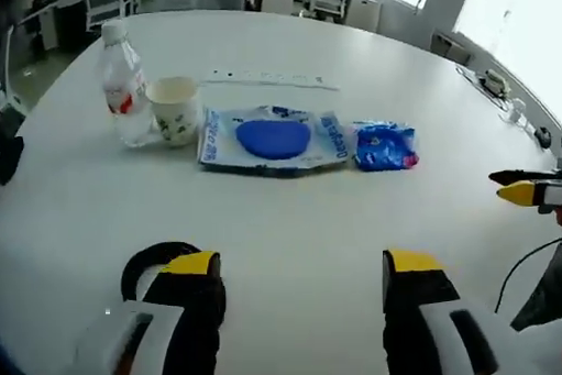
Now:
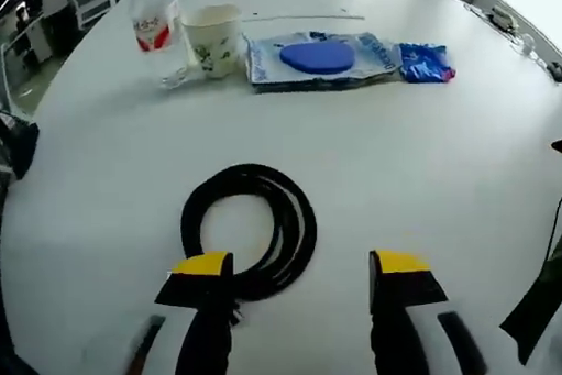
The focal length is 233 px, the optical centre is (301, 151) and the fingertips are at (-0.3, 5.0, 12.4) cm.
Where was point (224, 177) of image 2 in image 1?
[162, 249]
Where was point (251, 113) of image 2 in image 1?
[196, 192]
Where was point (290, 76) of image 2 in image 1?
[238, 158]
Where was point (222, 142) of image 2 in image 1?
[166, 215]
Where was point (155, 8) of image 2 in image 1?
[121, 76]
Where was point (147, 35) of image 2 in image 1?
[113, 100]
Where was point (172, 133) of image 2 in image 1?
[126, 195]
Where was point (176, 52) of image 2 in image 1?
[138, 118]
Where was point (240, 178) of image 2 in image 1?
[176, 252]
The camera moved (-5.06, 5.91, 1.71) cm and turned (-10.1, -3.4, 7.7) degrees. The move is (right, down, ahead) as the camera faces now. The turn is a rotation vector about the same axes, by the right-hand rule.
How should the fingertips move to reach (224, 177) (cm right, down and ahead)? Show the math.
Same point in image 1: (162, 249)
Lens distortion: too large to triangulate
Depth: about 18.9 cm
Right of the camera: about -6.5 cm
Down from the camera: about 2.2 cm
From the fingertips = (right, down, depth) - fingertips = (-6.5, 2.2, 18.9) - (-0.3, 5.0, 12.4) = (-6.2, -2.8, 6.5) cm
Between the fingers? no
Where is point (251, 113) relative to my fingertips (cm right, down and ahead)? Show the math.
Same point in image 1: (196, 192)
Lens distortion: too large to triangulate
Depth: about 24.6 cm
Right of the camera = (x - centre x) * depth / focal length = (251 - 301) * 24.6 / 233 = -5.3 cm
Down from the camera = (y - centre y) * depth / focal length = (113 - 151) * 24.6 / 233 = -4.0 cm
From the fingertips = (right, down, depth) - fingertips = (-5.3, -4.0, 24.6) - (-0.3, 5.0, 12.4) = (-5.0, -9.0, 12.2) cm
Between the fingers? no
